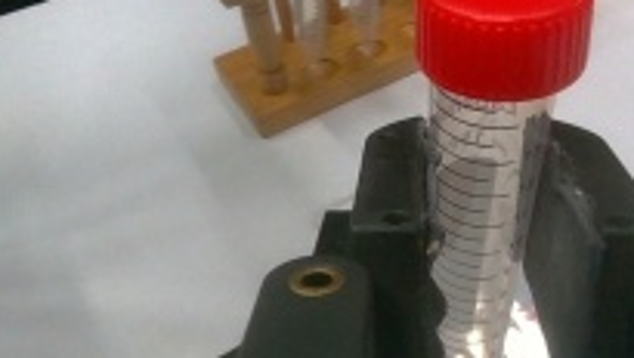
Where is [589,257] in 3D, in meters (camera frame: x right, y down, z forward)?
(0.029, 0.009, 0.070)

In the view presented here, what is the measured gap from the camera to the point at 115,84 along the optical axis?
0.416m

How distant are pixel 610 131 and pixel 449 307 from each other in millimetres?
254

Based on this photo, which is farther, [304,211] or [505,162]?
[304,211]

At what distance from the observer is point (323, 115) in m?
0.359

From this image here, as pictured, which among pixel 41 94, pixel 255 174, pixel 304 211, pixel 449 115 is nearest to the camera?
pixel 449 115

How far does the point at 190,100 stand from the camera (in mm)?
392

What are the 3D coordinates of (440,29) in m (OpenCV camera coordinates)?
(0.012, -0.014, 0.062)

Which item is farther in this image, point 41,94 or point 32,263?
point 41,94

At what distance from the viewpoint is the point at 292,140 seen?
35.0cm

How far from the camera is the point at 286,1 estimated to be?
1.182 feet

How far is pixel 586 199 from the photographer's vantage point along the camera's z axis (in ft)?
0.240

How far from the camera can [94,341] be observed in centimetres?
28.4

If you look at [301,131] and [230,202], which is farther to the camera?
[301,131]

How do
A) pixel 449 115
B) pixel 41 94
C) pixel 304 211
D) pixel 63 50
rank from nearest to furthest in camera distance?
pixel 449 115 < pixel 304 211 < pixel 41 94 < pixel 63 50

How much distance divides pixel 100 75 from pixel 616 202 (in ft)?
1.299

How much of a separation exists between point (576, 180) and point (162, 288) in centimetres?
24.4

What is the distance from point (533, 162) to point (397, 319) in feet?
0.078

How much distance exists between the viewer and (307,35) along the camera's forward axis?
35.4cm

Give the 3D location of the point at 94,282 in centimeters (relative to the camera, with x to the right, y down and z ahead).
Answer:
(-9.3, 4.4, 30.6)

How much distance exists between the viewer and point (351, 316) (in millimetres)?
64

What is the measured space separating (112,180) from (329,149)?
109 millimetres

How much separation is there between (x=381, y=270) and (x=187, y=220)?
26.0 cm
